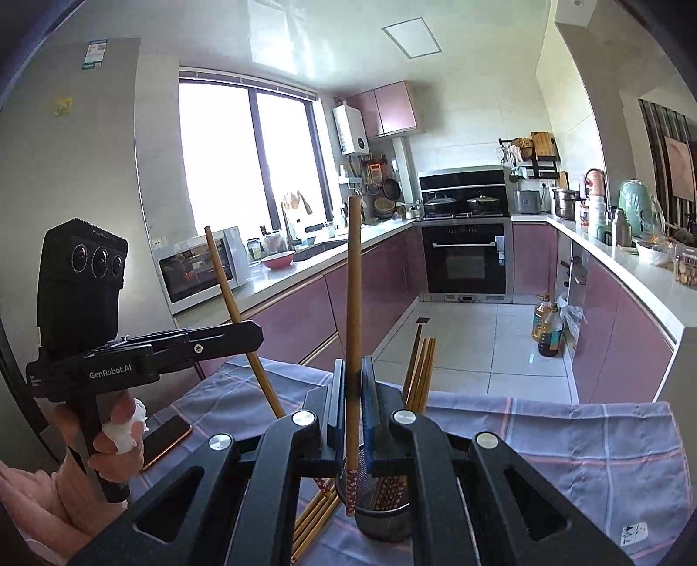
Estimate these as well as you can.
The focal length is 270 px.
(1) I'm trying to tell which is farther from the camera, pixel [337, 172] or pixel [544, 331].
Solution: Pixel [337, 172] is deeper.
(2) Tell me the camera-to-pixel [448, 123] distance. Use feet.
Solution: Somewhere near 7.3 feet.
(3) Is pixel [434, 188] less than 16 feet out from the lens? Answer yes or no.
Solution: yes
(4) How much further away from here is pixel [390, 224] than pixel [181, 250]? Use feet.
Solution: The gap is 4.9 feet.
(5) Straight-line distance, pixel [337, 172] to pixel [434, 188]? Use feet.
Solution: About 3.3 feet, straight-line.
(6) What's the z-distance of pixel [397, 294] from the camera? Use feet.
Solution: Looks like 7.0 feet.
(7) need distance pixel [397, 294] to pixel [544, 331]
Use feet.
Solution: About 3.8 feet apart.
